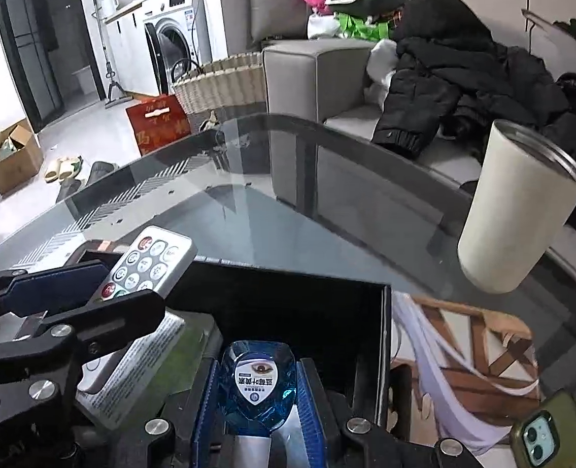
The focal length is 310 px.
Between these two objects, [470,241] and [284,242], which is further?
[284,242]

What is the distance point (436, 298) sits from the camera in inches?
8.89

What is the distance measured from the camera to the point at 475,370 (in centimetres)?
17.6

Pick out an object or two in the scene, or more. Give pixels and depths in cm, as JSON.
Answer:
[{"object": "labelled grey block", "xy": [145, 372], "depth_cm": 12.9}, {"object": "cream tumbler", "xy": [516, 209], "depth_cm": 17.5}, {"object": "small blue bottle", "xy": [258, 387], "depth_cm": 10.3}]

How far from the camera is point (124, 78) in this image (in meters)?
2.325

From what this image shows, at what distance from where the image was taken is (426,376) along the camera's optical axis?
175 mm

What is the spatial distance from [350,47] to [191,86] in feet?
1.881

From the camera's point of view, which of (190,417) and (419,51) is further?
(419,51)

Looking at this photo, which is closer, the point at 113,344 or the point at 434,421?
the point at 113,344

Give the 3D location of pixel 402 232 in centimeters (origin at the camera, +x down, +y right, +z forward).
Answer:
(-0.5, 11.1, 29.1)

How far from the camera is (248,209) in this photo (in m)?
0.328

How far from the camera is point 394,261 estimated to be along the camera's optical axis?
0.260 metres

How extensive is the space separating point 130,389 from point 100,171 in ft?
4.528

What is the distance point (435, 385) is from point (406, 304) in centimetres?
6.6

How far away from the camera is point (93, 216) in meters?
0.327

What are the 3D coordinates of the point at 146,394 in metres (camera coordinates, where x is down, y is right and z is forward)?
(0.077, -0.069, 0.127)

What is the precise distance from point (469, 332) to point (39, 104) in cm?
341.8

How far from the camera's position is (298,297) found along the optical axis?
15.3 cm
